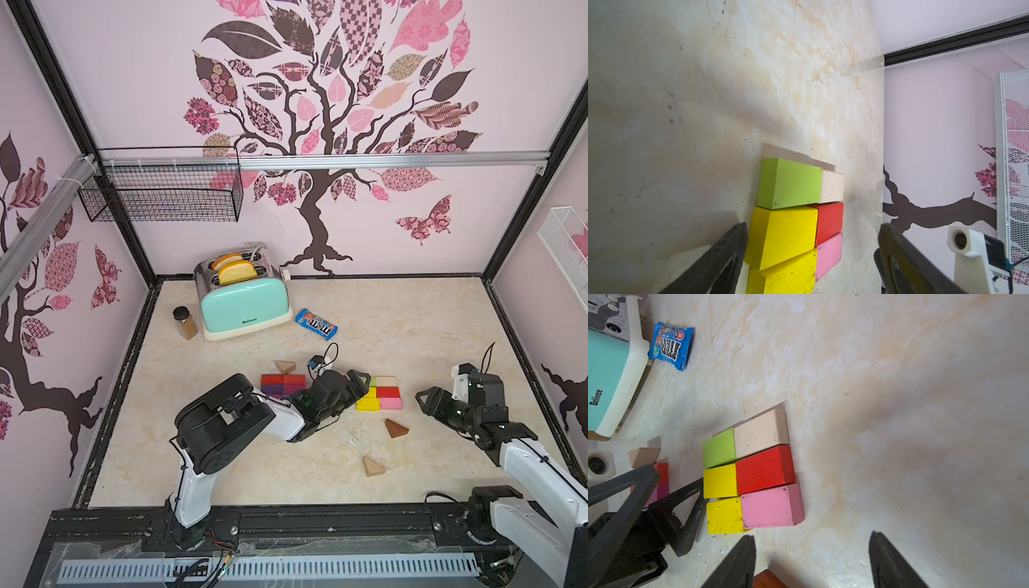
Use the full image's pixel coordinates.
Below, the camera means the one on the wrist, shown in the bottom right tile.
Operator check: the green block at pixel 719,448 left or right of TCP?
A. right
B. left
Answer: B. left
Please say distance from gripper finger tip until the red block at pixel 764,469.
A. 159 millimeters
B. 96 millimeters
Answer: B. 96 millimeters
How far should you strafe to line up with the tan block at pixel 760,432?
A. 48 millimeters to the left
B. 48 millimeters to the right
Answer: A. 48 millimeters to the left
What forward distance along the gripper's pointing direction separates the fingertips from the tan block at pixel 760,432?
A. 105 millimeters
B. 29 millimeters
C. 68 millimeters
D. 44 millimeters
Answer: A. 105 millimeters
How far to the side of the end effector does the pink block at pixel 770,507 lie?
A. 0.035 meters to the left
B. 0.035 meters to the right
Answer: A. 0.035 meters to the left
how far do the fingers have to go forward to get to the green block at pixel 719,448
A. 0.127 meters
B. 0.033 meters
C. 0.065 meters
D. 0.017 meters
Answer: A. 0.127 meters
